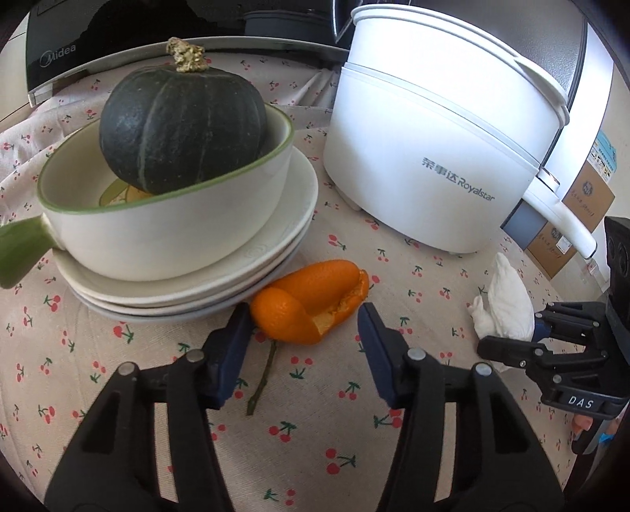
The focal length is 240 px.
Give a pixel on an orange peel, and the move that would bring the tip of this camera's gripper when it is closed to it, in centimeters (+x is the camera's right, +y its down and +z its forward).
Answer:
[310, 301], offset (0.3, -1.0, -1.8)

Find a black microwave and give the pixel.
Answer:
(117,35)

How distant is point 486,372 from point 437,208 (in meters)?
0.125

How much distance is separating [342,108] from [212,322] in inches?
7.30

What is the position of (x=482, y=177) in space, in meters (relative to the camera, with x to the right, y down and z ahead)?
(0.122, -0.048, 0.128)

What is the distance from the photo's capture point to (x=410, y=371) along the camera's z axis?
0.071 metres

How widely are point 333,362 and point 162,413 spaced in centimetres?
9.2

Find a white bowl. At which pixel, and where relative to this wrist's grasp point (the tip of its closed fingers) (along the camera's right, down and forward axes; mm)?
[165, 224], offset (-45, -42, -61)

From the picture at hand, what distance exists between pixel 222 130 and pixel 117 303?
0.083 meters

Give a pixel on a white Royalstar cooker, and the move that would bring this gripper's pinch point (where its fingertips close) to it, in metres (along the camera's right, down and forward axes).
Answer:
[445,157], offset (0.092, -0.094, 0.000)

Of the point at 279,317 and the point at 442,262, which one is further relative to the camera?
the point at 442,262

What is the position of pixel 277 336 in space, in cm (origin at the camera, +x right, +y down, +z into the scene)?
(-1.2, 3.8, 9.9)

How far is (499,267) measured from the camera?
0.141 metres

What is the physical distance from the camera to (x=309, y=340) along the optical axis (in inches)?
4.20

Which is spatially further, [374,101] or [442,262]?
[442,262]

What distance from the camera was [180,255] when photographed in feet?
0.263

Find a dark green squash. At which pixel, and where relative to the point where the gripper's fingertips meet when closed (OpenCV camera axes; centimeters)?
[181,126], offset (-4.9, -8.4, -5.1)

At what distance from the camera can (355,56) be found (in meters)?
0.148

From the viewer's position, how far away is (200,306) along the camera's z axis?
87mm

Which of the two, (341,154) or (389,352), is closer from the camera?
(389,352)

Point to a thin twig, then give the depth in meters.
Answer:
[264, 378], 0.104 meters

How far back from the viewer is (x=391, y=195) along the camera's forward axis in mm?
169

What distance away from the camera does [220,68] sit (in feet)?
0.654
